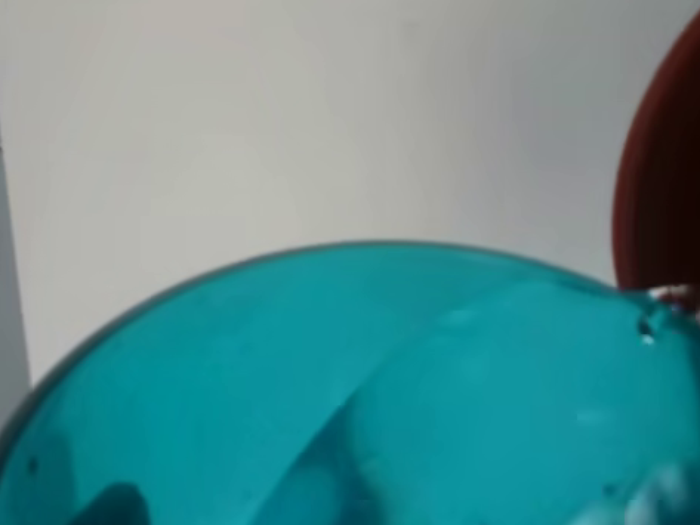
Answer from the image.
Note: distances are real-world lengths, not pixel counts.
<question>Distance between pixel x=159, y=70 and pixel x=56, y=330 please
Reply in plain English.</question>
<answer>approx 12.9 cm</answer>
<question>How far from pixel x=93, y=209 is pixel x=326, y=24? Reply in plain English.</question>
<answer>About 15.2 cm, straight-line.</answer>
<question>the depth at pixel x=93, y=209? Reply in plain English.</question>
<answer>41.3 cm or so.</answer>
